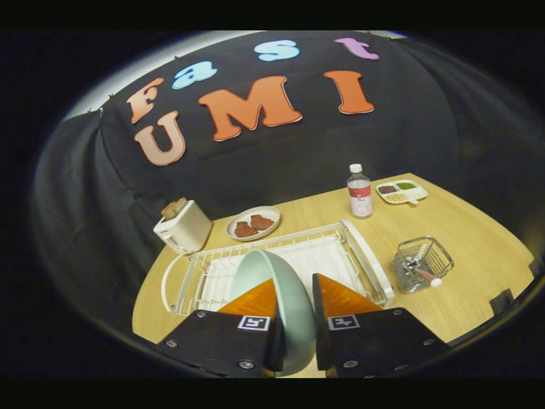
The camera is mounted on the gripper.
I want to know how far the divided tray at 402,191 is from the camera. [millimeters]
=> Roughly 501 mm.
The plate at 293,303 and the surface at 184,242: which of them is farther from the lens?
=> The surface at 184,242.
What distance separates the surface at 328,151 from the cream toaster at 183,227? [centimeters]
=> Roughly 59.0 cm.
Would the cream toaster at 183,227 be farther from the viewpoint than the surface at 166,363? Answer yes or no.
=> Yes.
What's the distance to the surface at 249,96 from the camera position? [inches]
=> Roughly 23.8 in.
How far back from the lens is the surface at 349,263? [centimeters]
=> Roughly 36.8 cm.
